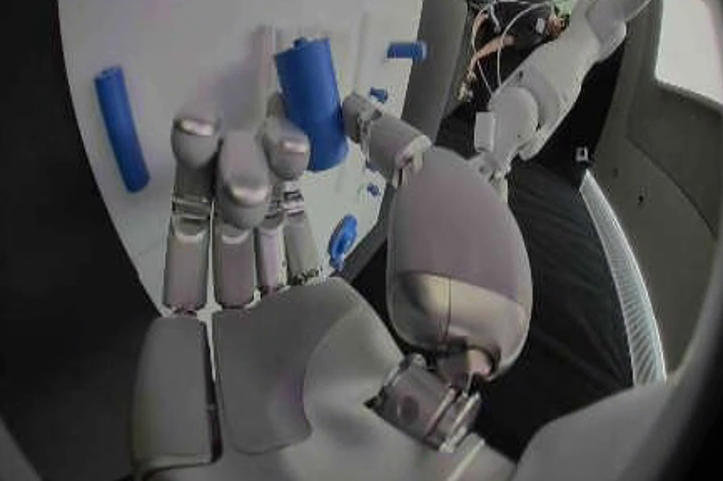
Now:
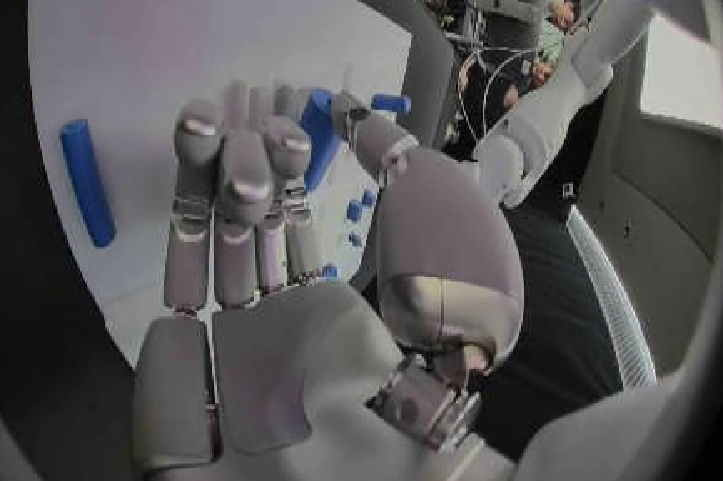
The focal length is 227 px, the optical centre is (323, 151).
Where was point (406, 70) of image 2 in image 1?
[421, 19]
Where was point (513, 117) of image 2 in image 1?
[527, 69]
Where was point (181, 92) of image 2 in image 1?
[206, 40]
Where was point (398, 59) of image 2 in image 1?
[412, 10]
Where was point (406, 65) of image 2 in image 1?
[420, 17]
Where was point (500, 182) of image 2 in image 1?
[515, 132]
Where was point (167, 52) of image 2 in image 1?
[192, 1]
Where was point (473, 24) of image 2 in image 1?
out of view
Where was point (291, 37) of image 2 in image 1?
out of view
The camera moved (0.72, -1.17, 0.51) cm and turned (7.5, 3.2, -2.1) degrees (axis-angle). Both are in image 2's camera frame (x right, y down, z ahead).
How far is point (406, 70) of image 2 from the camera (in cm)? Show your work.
Match in image 1: (421, 19)
Lens distortion: too large to triangulate
Depth by eye ≈ 32.7 cm
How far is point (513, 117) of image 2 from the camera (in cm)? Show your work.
Match in image 1: (527, 69)
Lens distortion: too large to triangulate
Depth by eye ≈ 31.1 cm
